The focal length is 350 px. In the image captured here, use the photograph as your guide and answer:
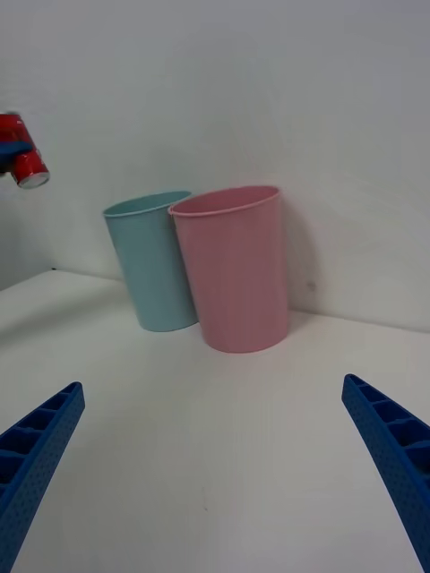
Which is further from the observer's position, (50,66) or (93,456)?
(50,66)

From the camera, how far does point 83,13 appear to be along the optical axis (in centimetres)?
62.5

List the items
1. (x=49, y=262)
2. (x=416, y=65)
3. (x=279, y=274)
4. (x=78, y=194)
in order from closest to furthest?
(x=416, y=65) → (x=279, y=274) → (x=78, y=194) → (x=49, y=262)

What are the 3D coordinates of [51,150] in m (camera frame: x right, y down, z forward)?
(-0.390, -0.338, 0.853)

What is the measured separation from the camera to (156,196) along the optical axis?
687 mm

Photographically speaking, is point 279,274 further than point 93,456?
Yes

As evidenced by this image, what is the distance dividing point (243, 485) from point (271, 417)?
9.1 centimetres

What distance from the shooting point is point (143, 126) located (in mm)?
656

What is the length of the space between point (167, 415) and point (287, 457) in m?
0.160

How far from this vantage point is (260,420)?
0.413 m

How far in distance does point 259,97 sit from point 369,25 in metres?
0.159

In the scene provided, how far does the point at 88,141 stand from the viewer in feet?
2.510

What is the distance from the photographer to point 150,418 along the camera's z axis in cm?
44.6

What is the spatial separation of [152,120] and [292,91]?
0.274 m

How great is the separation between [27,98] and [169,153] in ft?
1.441

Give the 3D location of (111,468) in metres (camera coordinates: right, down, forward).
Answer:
(-0.111, 0.199, 0.387)

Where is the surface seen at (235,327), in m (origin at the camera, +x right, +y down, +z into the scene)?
(0.035, 0.056, 0.523)

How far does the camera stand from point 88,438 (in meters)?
0.435

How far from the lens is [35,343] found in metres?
0.678

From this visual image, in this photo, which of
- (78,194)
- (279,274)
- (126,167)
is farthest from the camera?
(78,194)

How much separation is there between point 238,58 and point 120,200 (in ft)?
1.286

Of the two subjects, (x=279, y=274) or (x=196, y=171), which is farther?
(x=196, y=171)

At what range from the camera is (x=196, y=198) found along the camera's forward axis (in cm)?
58.0
